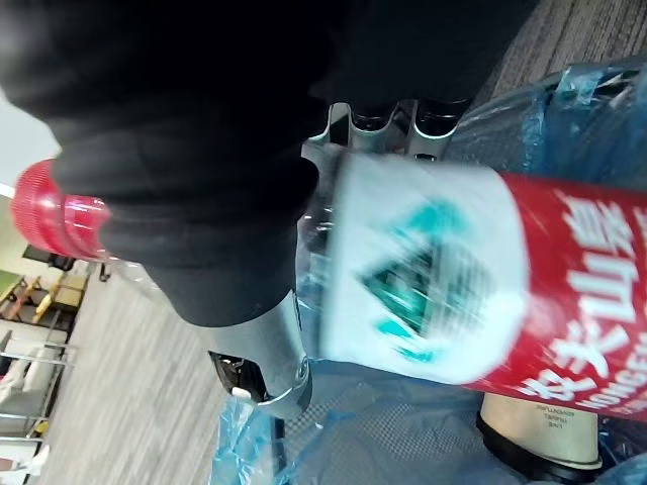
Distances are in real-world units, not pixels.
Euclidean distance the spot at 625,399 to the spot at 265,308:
0.094 m
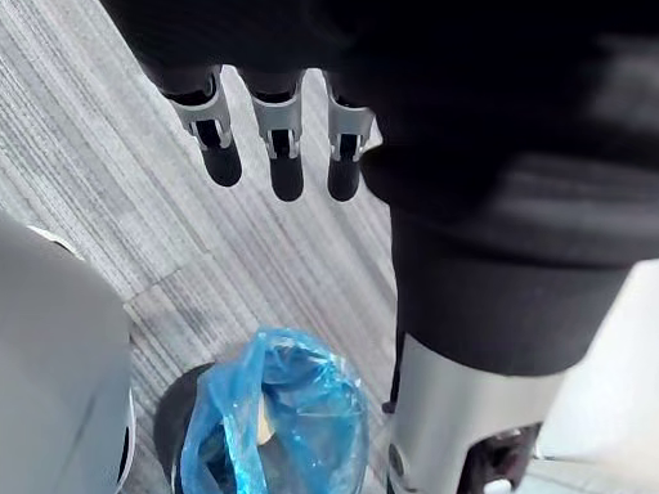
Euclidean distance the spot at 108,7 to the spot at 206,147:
0.085 m
